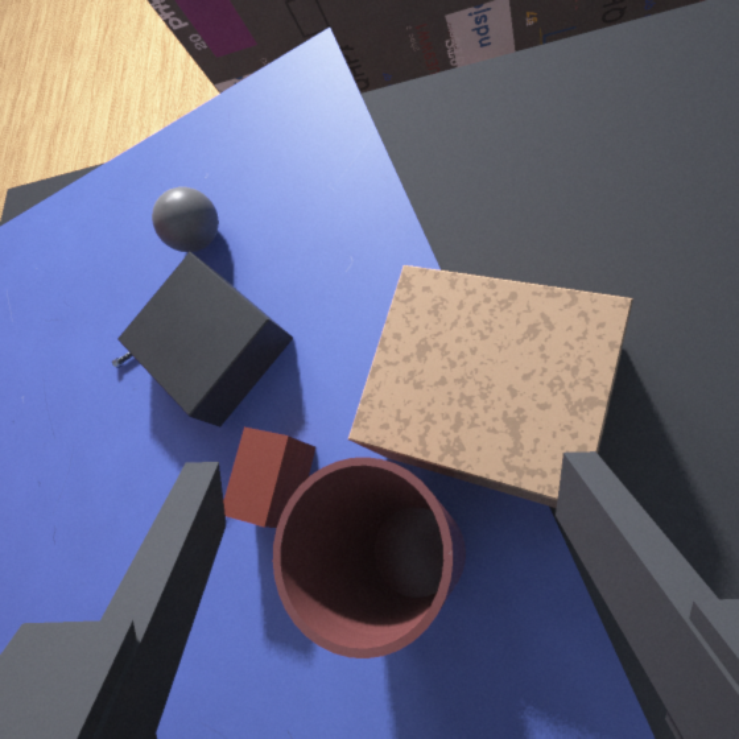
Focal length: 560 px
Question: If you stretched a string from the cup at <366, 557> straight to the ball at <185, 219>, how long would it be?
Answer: About 21.9 centimetres, straight-line.

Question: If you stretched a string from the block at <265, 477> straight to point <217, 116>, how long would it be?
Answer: About 27.2 centimetres, straight-line.

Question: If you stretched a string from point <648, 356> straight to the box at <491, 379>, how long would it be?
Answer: About 8.7 centimetres, straight-line.

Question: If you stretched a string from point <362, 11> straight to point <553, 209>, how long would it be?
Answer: About 54.0 centimetres, straight-line.

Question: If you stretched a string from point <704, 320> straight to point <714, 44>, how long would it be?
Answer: About 15.3 centimetres, straight-line.

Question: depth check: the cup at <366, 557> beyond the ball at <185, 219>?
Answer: No

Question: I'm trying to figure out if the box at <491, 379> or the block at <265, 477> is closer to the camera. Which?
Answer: The box, by the look of it.

